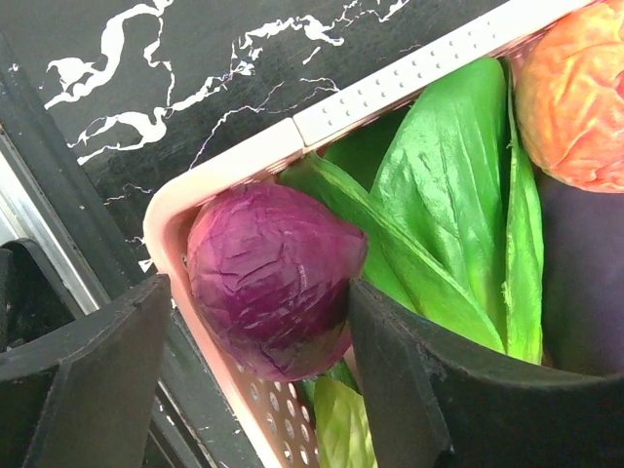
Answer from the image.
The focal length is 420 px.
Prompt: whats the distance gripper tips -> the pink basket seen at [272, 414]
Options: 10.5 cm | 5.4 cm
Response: 5.4 cm

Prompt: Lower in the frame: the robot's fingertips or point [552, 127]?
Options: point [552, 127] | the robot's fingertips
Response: the robot's fingertips

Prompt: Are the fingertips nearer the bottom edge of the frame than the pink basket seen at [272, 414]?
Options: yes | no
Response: no

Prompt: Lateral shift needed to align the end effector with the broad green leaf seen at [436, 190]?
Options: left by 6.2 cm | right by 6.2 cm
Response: right by 6.2 cm

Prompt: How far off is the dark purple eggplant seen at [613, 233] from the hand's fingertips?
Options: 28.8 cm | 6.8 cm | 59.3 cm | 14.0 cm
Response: 14.0 cm

